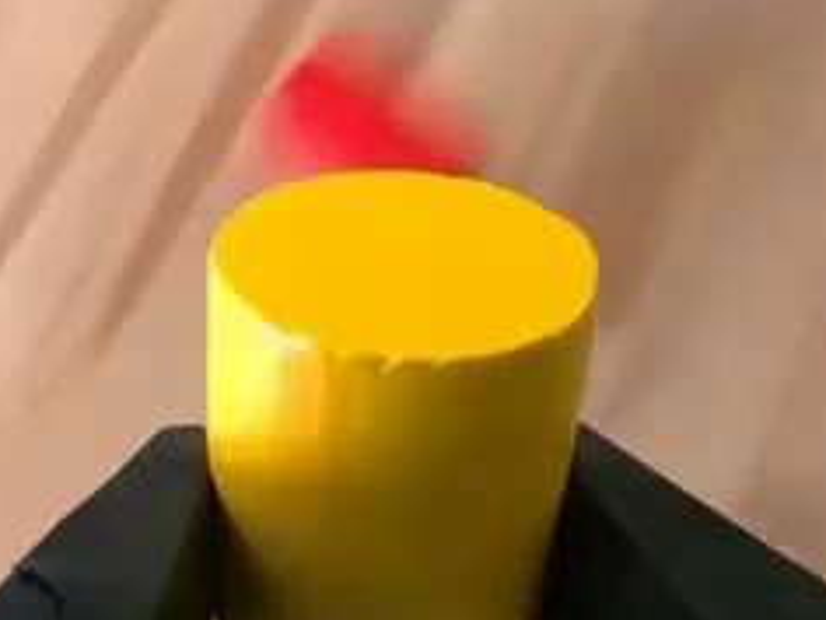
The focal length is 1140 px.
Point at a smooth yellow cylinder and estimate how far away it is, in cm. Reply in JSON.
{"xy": [397, 278], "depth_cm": 8.2}
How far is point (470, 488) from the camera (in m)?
0.08
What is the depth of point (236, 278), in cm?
8.2
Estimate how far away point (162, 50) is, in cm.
38.6
